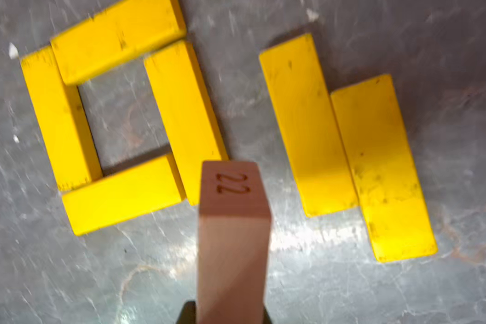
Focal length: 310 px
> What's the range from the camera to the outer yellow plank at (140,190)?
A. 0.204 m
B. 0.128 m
A
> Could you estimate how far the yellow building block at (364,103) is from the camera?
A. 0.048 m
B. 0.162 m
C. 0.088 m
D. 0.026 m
B
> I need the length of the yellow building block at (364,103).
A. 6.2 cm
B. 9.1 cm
B
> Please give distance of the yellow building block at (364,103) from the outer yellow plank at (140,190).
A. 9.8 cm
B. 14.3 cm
B
